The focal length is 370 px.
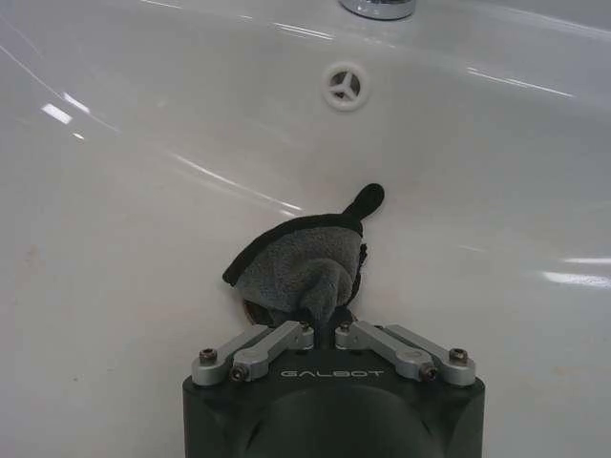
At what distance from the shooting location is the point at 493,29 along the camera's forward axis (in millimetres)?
220

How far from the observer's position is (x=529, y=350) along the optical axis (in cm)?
21.6

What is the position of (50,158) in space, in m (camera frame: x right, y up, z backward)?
(-0.176, 0.051, -0.260)

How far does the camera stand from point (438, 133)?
0.22 metres

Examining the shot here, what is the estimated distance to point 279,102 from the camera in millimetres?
239

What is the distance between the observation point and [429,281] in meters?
0.24

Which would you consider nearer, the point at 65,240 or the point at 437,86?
the point at 437,86

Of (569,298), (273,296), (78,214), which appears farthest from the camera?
(78,214)

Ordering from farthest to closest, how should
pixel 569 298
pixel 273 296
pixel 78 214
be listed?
pixel 78 214 → pixel 569 298 → pixel 273 296

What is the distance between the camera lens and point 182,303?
23.7 cm

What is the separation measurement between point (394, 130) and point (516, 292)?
0.410 ft

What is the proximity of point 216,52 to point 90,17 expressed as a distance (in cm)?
9.0

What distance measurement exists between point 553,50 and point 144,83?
257 millimetres

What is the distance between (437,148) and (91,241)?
0.757 ft

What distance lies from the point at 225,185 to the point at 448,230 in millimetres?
155

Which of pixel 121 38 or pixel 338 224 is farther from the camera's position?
pixel 121 38

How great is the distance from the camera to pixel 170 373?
0.696ft

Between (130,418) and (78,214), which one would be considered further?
(78,214)

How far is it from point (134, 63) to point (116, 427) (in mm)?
225

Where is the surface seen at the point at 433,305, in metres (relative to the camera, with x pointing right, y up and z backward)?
(0.084, -0.047, -0.234)

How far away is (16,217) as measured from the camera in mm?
244

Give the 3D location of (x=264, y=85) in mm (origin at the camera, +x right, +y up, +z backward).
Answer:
(-23, 93, -236)

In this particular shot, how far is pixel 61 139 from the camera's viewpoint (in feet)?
0.87
